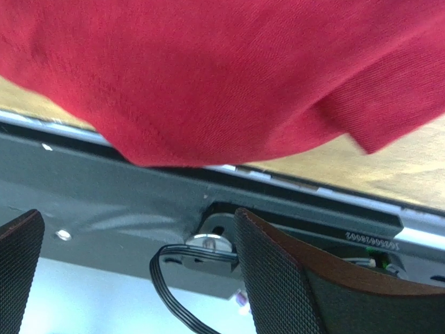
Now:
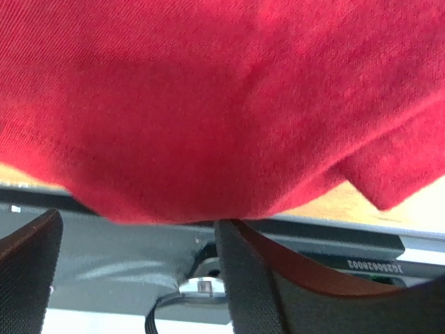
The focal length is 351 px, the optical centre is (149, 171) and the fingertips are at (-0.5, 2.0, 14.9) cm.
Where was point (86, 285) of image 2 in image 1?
[100, 237]
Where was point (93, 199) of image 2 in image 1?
[117, 136]
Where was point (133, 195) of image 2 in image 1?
[151, 133]
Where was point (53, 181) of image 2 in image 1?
[85, 117]
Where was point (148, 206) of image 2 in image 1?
[164, 144]
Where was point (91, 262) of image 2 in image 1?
[107, 212]
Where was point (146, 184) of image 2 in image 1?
[163, 123]
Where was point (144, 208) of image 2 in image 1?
[160, 146]
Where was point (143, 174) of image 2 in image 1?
[162, 112]
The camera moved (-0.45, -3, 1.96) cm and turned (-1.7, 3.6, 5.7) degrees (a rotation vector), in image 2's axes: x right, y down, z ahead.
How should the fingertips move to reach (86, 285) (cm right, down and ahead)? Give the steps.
In image 1: (100, 237)
Lens distortion: small
Without the rotation = (100, 237) rotated by (1.7, -3.6, -5.7) degrees = (84, 233)
Shift in y = 233 - 285 = -52 px
Pixels from centre = 233 - 171 = 62 px
Depth = (focal length · move down - pixels from centre · move ahead) / shift = (351 · (-3) - 62 · 1.96) / (-52) = (-1053 - 121.52) / (-52) = -1174.52 / (-52) = 22.6 cm
Right of the camera = (x - centre x) · depth / focal length = (86 - 149) · 22.6 / 351 = -4.1 cm
Down from the camera = (y - centre y) · depth / focal length = (285 - 171) · 22.6 / 351 = 7.3 cm
From the fingertips = (right, down, depth) - fingertips = (-4.1, 7.3, 22.6) - (-0.5, 2.0, 14.9) = (-3.6, 5.3, 7.7) cm
Would closing now pinch that exact spot? no
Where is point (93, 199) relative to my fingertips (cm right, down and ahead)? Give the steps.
In image 1: (117, 136)
Lens distortion: small
Without the rotation = (117, 136) rotated by (1.7, -3.6, -5.7) degrees = (91, 130)
Shift in y = 130 - 199 = -69 px
Pixels from centre = 130 - 171 = -41 px
Depth = (focal length · move down - pixels from centre · move ahead) / shift = (351 · (-3) - (-41) · 1.96) / (-69) = (-1053 - (-80.36)) / (-69) = -972.64 / (-69) = 14.1 cm
Right of the camera = (x - centre x) · depth / focal length = (93 - 149) · 14.1 / 351 = -2.2 cm
Down from the camera = (y - centre y) · depth / focal length = (199 - 171) · 14.1 / 351 = 1.1 cm
From the fingertips = (right, down, depth) - fingertips = (-2.2, 1.1, 14.1) - (-0.5, 2.0, 14.9) = (-1.7, -0.9, -0.8) cm
Would closing now pinch that exact spot? maybe
